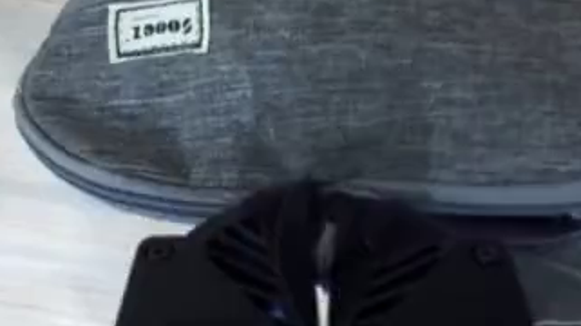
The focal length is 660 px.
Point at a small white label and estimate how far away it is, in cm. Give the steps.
Location: (156, 26)
Edges: (108, 33), (207, 21)
Apparent size = √((207 - 108)² + (33 - 21)²) = 100 px
Real size ≈ 3.5 cm
Depth = focal length · real size / apparent size = 660 · 3.5 / 100 = 23.1 cm
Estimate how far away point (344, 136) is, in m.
0.197
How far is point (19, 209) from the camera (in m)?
0.348
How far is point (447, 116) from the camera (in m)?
0.197
